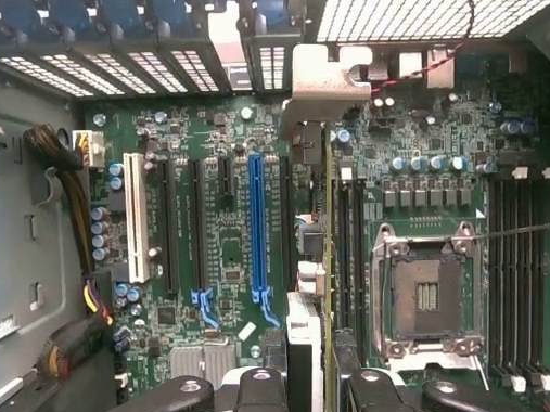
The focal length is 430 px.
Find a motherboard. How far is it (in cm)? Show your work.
Position in the image: (212, 216)
Edge pixels: (92, 228), (548, 223)
Span in pixels = √((548 − 92)² + (228 − 223)²) = 456 px
True span ≈ 31.3 cm
Distance = focal length × true span / span in pixels = 430 × 31.3 / 456 = 29.5 cm
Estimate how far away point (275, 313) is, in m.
0.296
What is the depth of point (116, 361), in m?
0.292
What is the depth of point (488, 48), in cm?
26.8
